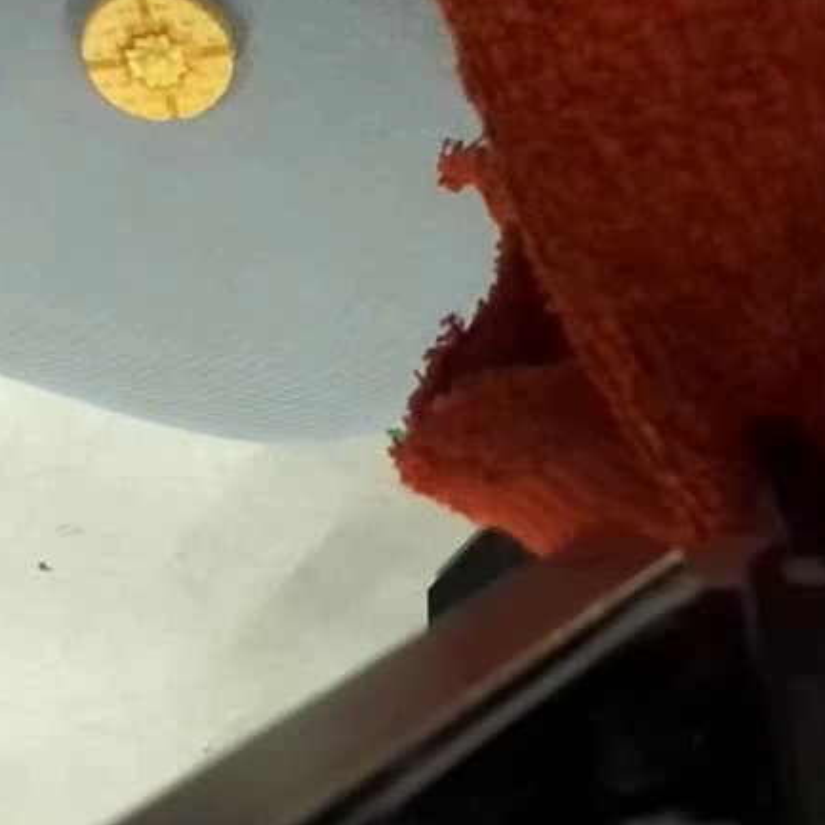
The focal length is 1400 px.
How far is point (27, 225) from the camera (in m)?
0.756
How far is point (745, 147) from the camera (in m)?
0.168
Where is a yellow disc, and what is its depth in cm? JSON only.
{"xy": [159, 52], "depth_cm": 68.2}
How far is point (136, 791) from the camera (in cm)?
192.0
